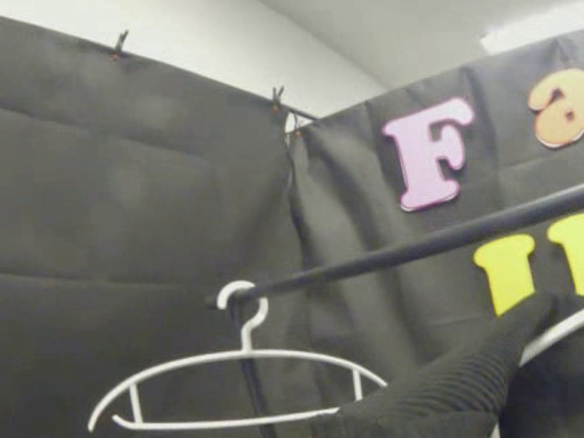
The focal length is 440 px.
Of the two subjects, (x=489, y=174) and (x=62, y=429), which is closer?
(x=62, y=429)

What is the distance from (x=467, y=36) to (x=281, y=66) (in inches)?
59.48

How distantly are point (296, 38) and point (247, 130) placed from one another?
153.2 centimetres

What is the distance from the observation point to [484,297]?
3.121ft

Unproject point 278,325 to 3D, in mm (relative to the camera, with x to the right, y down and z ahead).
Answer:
(-45, 337, 1166)

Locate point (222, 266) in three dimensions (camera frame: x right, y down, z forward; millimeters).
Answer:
(-189, 144, 1133)

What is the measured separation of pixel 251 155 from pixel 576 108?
3.422 feet

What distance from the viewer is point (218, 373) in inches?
38.49

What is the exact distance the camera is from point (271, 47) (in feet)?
7.723

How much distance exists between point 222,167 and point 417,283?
0.710 meters

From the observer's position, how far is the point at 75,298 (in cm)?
81.6

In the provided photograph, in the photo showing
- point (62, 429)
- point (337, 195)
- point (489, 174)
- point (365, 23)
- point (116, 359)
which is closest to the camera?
point (62, 429)

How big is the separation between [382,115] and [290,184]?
428 mm

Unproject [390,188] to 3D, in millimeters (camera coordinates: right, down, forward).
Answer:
(303, -105, 1286)

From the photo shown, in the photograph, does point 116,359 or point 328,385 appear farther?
point 328,385

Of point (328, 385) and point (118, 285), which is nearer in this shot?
point (118, 285)

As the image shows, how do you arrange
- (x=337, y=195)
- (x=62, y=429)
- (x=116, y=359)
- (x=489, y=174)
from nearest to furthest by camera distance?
(x=62, y=429) → (x=116, y=359) → (x=489, y=174) → (x=337, y=195)

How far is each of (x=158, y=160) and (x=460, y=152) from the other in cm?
86.9

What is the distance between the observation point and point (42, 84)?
3.207 feet

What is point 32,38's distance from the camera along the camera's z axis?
1.013m

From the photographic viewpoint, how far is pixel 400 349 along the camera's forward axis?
1.033 metres

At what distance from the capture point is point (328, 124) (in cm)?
153.3

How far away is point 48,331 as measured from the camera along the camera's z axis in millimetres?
740
